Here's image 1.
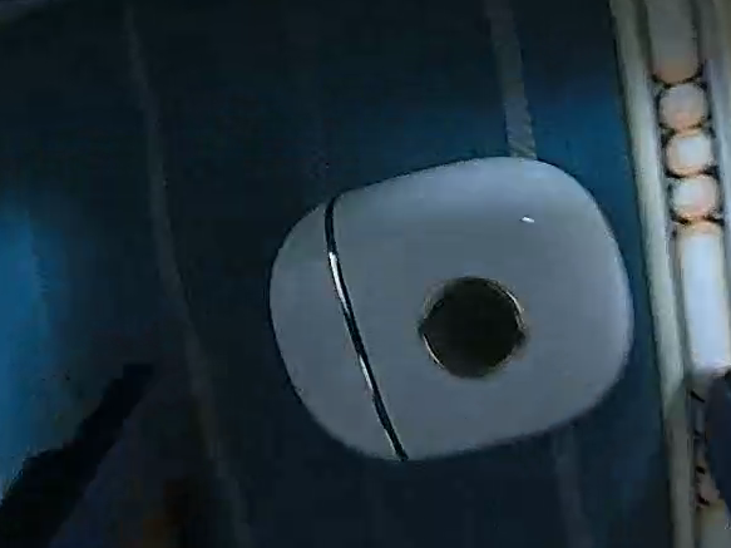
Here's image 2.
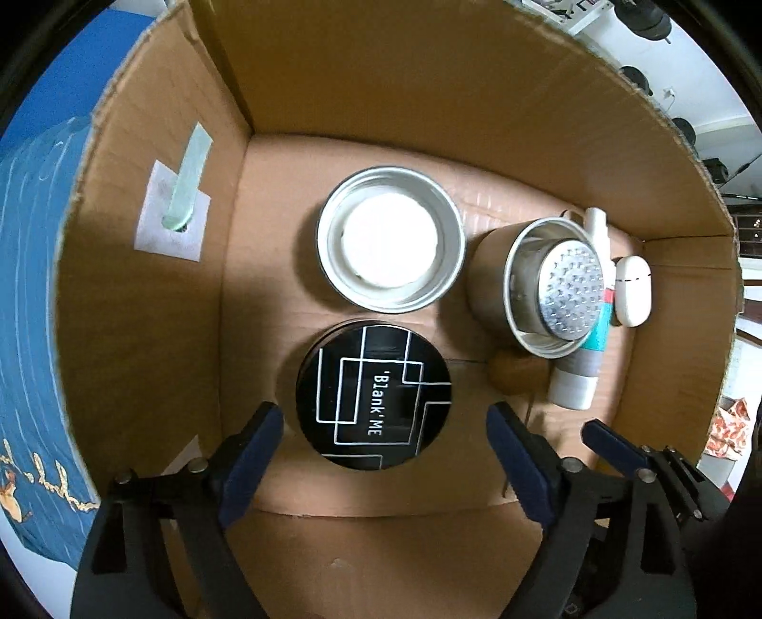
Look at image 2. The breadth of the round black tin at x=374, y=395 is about 2.7 inches.
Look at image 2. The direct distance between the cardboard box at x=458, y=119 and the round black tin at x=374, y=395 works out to 5.0 inches.
